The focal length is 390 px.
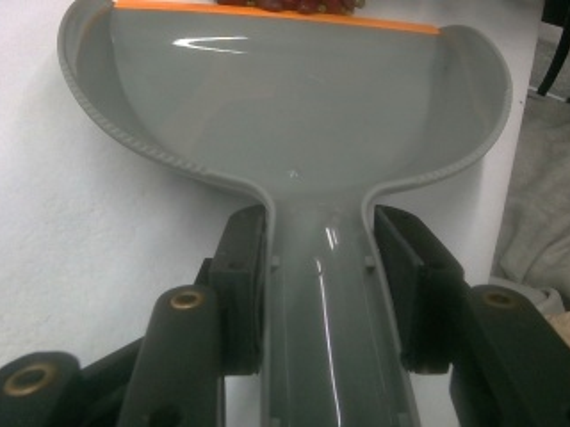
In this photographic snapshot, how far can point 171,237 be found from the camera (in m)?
0.14

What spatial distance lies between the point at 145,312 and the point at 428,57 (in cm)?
17.4

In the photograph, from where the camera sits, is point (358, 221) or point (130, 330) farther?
point (130, 330)

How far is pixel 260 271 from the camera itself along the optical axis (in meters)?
0.08

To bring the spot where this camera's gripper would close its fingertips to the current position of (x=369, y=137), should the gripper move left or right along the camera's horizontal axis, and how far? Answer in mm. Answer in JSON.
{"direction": "right", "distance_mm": 27}

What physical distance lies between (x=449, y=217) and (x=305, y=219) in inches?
3.45

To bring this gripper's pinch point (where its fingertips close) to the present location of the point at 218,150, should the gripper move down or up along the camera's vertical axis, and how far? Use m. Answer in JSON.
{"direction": "up", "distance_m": 0.032}

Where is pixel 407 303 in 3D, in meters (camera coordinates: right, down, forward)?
(0.024, 0.018, 0.076)

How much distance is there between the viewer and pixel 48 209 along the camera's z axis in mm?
141

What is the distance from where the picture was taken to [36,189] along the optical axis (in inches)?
5.68

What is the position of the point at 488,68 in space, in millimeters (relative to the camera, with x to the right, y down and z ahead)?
(90, -64, 170)

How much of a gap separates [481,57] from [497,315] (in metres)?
0.15

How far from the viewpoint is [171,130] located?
159 millimetres

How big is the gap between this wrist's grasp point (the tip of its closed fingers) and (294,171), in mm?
48

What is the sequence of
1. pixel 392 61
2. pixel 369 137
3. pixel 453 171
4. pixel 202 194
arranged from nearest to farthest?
pixel 453 171 → pixel 202 194 → pixel 369 137 → pixel 392 61

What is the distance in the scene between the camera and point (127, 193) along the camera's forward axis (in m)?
0.15

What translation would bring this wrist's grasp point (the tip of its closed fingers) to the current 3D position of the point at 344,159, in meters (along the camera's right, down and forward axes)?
(0.015, -0.029, 0.050)

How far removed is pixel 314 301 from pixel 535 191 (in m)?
0.35

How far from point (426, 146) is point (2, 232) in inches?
6.50

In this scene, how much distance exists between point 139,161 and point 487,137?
5.24 inches

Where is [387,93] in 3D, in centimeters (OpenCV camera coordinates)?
(4.9, -5.7, 18.3)

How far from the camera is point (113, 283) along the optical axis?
0.13 meters

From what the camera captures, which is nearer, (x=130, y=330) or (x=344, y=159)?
(x=130, y=330)

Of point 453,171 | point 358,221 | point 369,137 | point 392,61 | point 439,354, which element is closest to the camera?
point 439,354

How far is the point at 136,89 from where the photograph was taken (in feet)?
0.55

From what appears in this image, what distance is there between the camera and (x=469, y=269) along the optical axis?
0.15 meters

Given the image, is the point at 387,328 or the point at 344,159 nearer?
the point at 387,328
